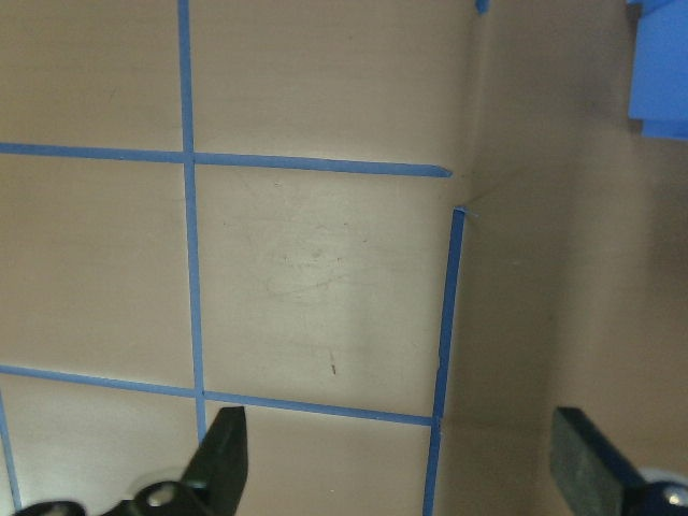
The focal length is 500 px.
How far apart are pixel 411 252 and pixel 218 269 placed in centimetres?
18.1

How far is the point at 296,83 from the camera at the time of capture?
0.412 meters

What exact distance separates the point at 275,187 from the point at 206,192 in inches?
2.56

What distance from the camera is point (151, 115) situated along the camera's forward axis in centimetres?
43.9

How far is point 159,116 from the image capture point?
0.438 m

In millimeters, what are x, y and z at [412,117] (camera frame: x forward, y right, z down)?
(405, 52, -115)

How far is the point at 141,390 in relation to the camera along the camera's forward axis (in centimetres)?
52.0

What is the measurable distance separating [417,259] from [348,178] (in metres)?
0.092

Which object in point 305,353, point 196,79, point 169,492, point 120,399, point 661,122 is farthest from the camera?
point 120,399

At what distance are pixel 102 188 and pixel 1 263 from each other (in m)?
0.147

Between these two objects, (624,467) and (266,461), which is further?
(266,461)

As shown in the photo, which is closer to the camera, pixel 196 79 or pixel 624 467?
pixel 624 467

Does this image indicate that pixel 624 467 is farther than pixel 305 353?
No

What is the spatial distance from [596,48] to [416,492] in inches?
16.87

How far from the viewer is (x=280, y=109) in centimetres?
42.0

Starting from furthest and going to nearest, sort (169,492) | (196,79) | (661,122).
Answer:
(196,79), (661,122), (169,492)

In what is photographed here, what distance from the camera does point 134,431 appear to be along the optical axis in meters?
0.535

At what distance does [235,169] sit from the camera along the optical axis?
44.0 cm

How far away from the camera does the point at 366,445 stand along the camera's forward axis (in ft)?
1.619

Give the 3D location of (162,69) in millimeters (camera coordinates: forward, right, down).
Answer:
(426, -159, -162)

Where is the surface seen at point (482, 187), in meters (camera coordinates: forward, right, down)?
(0.411, 0.110, -0.059)

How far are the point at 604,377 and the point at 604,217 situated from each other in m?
0.143

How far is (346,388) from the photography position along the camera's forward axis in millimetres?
480
